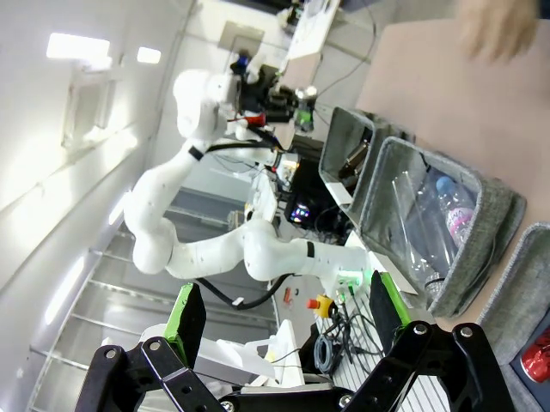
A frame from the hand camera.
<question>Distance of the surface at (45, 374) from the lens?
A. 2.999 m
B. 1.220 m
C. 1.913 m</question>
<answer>C.</answer>
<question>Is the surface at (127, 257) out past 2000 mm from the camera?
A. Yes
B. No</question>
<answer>A.</answer>
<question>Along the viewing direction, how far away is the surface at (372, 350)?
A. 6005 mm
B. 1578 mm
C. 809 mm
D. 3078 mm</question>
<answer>C.</answer>
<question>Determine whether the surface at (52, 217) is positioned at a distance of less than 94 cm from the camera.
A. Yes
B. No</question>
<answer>B.</answer>
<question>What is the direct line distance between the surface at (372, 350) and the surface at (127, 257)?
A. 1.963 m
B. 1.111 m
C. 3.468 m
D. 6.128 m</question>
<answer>C.</answer>
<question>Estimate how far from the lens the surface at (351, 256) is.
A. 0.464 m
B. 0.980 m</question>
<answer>B.</answer>
